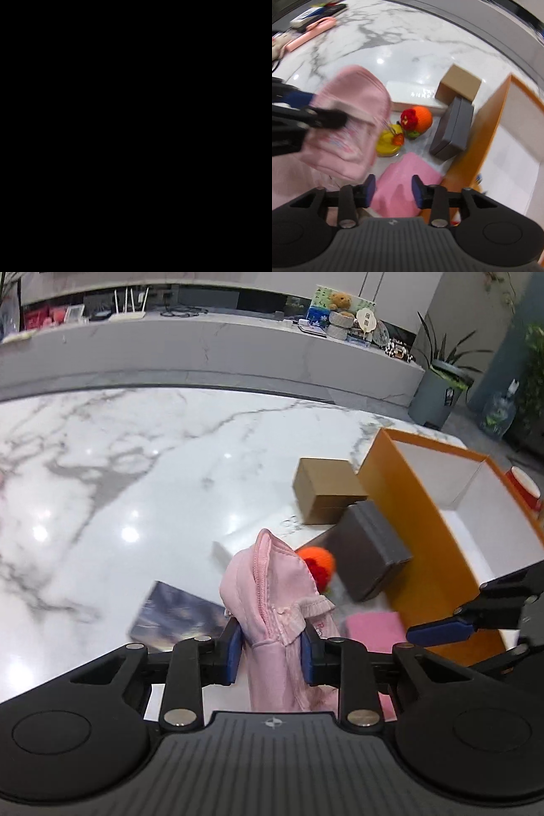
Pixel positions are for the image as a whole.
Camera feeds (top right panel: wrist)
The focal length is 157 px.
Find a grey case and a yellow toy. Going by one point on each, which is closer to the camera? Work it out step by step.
Grey case: pixel (453, 127), depth ≈ 18.8 cm
Yellow toy: pixel (389, 140), depth ≈ 23.2 cm
Compare the depths: 18.8 < 23.2
Closer: grey case
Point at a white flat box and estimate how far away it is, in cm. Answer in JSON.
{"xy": [413, 93], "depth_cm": 25.4}
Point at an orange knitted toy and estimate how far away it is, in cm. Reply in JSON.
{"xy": [417, 121], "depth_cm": 22.4}
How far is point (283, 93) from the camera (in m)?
0.122
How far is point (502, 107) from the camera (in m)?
0.154
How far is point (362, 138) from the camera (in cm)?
15.9
